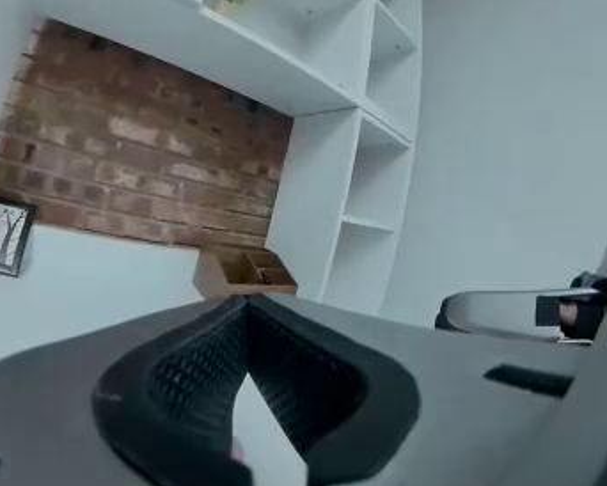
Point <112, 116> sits 0.46 meters from the camera.
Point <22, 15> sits 0.18 meters from the camera.
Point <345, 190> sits 0.59 meters from the camera.
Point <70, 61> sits 0.35 meters from the camera.
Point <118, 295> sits 0.52 meters from the camera.
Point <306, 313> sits 0.11 meters from the camera.
